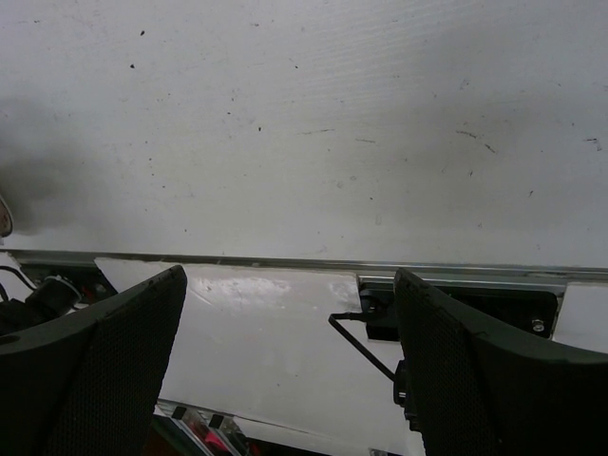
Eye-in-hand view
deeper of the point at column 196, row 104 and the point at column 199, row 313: point at column 199, row 313
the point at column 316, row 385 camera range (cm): 62.8
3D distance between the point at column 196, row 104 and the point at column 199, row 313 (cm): 35.0
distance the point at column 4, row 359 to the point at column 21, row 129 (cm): 48.8
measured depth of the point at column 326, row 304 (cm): 47.3
